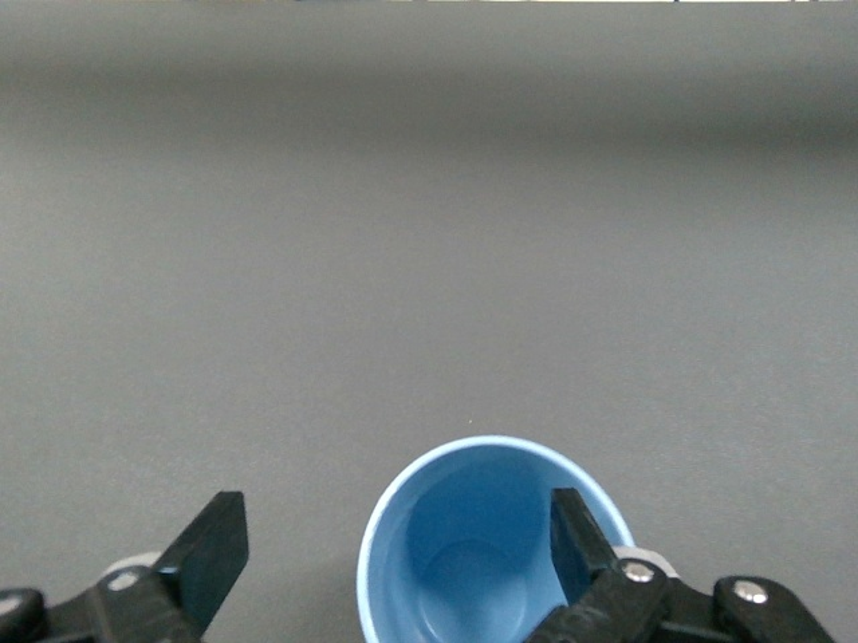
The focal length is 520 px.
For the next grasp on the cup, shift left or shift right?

Right.

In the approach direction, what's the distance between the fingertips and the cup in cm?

~5.8 centimetres.

